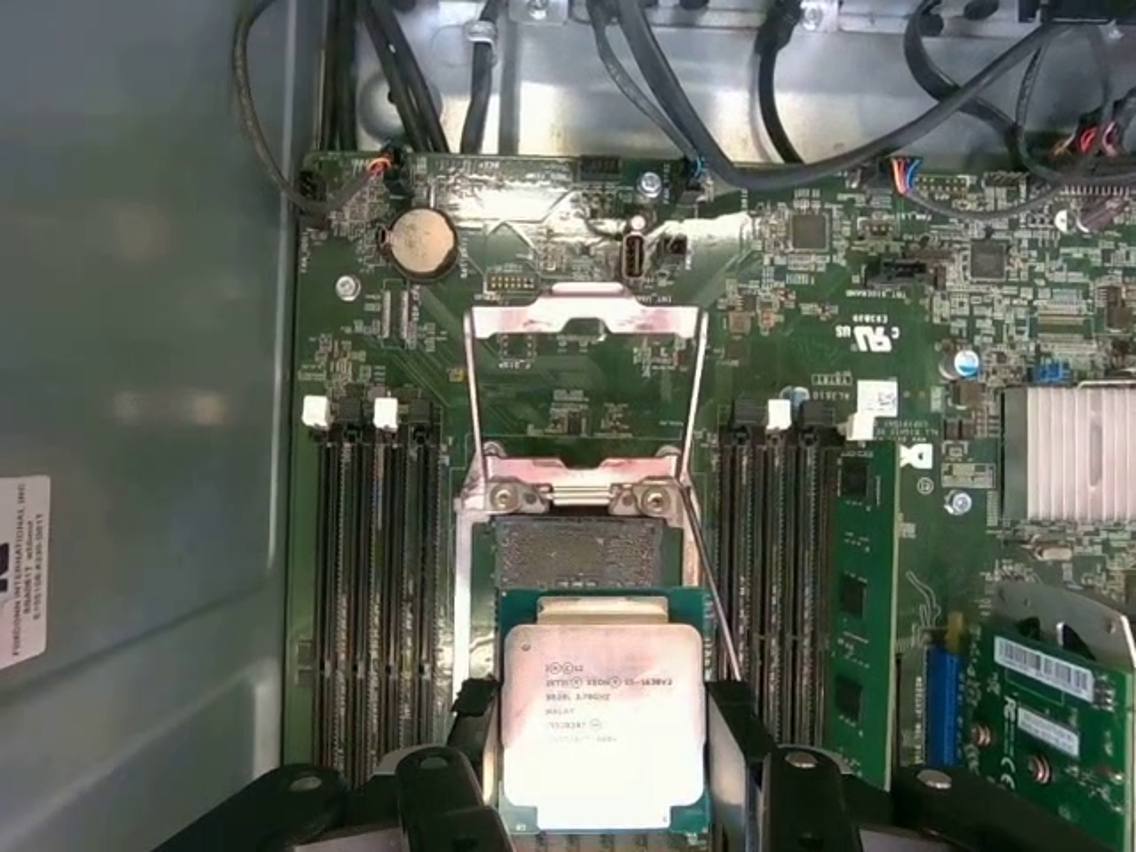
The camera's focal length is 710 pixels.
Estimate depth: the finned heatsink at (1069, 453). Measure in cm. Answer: 21.4 cm.
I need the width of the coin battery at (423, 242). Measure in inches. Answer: 0.9 in.
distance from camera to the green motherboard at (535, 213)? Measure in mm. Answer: 223 mm.
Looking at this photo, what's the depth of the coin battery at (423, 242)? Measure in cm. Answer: 21.6 cm.
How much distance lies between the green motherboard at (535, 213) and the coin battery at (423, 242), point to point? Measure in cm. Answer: 3.6 cm.
